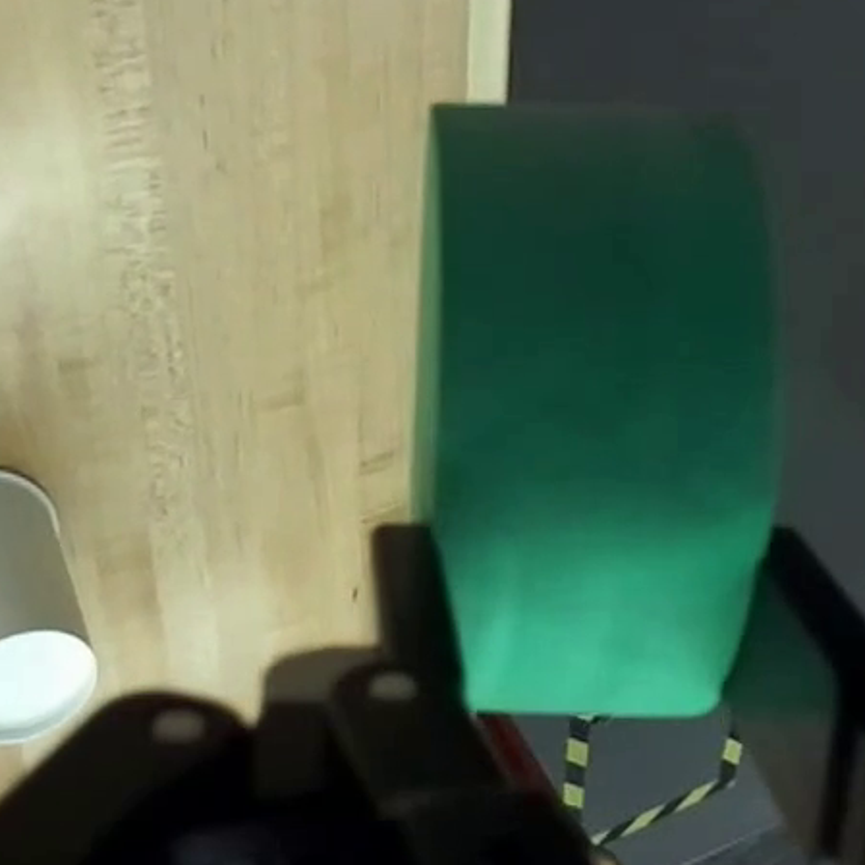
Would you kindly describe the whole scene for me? A dark gripper holds a large green object with a curved side close to the camera. Behind it is a light wooden surface with a pale cylinder at the left edge. Beyond the wood is a dark grey area, with yellow and black striped tape visible near the bottom.
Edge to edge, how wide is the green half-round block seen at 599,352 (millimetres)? 39 mm
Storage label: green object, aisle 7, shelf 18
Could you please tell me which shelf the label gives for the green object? The label says that the green object should go on shelf 18.
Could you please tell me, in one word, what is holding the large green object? Gripper
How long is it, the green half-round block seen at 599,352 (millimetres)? 73 mm
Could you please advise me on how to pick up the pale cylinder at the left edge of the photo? Grip it gently around its curved side and keep it steady so that it doesn't roll away.
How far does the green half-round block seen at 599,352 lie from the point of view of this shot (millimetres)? 153 mm
